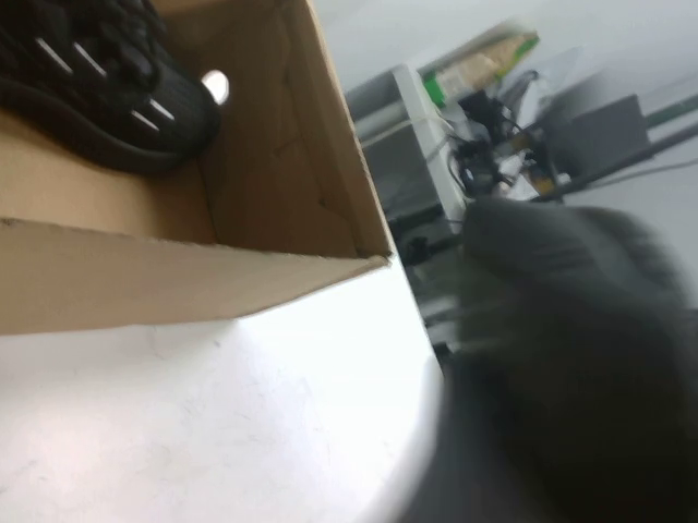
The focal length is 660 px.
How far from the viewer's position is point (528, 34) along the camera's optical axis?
5.048ft

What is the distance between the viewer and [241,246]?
468 millimetres

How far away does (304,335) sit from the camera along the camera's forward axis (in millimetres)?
563

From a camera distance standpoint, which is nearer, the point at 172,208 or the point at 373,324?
the point at 172,208

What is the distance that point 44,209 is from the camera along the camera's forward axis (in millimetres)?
344

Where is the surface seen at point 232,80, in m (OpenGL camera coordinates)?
(-0.081, 0.142, -0.480)

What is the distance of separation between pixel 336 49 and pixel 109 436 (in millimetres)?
1043

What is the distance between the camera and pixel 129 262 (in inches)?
9.41

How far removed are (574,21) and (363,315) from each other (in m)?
1.265

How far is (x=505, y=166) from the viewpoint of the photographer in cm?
192.8

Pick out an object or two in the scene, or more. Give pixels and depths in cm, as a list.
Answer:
- cluttered desk [491,120]: 177.5 cm

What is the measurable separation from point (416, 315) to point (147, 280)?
587 mm

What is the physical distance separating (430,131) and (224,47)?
1.018m

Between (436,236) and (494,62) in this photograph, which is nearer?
(436,236)

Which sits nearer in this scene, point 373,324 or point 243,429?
point 243,429

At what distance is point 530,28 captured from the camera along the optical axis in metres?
1.542

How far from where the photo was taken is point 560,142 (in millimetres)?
2306

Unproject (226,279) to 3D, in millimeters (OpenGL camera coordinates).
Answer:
(-57, -1, -318)
